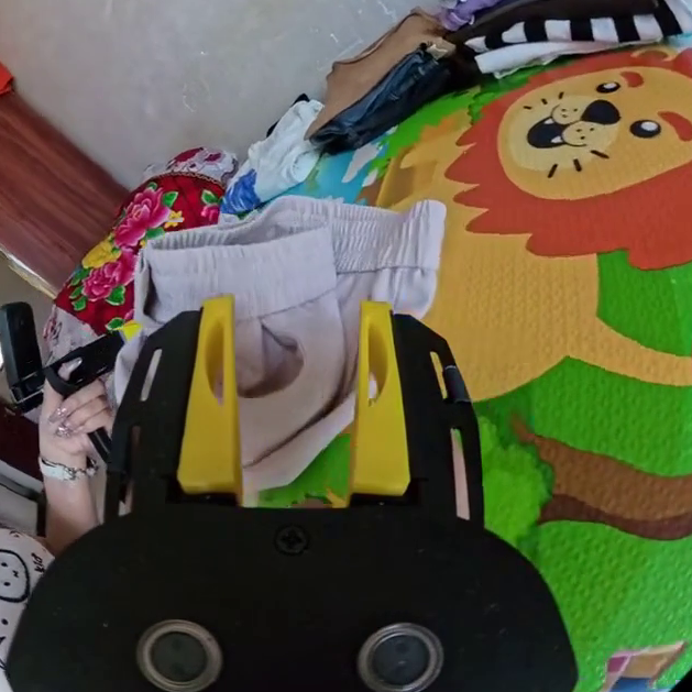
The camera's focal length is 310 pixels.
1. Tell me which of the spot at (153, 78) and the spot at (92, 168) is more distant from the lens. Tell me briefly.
The spot at (92, 168), by depth.
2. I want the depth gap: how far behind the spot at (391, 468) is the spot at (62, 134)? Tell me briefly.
The gap is 747 mm.
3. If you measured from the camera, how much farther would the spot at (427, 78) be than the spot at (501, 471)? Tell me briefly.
Roughly 215 mm.
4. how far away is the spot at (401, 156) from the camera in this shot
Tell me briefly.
347 mm.
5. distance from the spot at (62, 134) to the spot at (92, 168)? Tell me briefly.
It comes to 265 mm.
